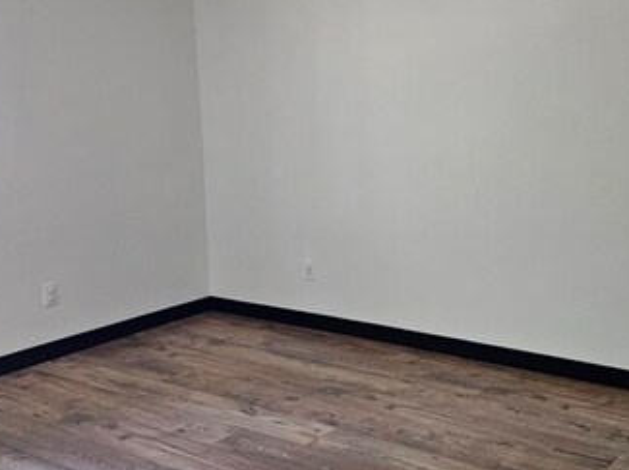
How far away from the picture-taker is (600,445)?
2.89 m

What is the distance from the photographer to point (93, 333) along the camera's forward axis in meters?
4.48

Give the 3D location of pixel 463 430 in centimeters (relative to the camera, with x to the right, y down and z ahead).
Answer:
(60, 78, 313)

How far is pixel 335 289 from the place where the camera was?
443cm

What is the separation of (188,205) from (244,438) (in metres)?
1.98

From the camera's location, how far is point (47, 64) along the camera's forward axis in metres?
4.12

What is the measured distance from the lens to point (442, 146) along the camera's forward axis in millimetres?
3809

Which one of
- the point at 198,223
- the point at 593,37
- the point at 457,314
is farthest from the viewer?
the point at 198,223

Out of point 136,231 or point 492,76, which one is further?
point 136,231

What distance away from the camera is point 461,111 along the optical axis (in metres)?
3.70

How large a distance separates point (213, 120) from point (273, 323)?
1266mm

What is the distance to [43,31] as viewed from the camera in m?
4.09

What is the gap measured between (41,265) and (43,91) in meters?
0.87

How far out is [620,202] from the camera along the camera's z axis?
3248 mm

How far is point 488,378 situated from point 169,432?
1429mm

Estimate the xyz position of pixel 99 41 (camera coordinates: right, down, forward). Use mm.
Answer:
(-1121, -1033, 4312)

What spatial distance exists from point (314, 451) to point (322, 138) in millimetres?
1846

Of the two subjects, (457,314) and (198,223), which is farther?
(198,223)

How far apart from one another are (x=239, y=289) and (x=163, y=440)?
1737 millimetres

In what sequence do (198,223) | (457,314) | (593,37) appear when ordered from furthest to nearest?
1. (198,223)
2. (457,314)
3. (593,37)

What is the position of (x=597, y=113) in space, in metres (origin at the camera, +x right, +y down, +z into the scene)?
(1.22, -0.53, 3.25)

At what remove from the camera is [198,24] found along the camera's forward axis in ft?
15.6
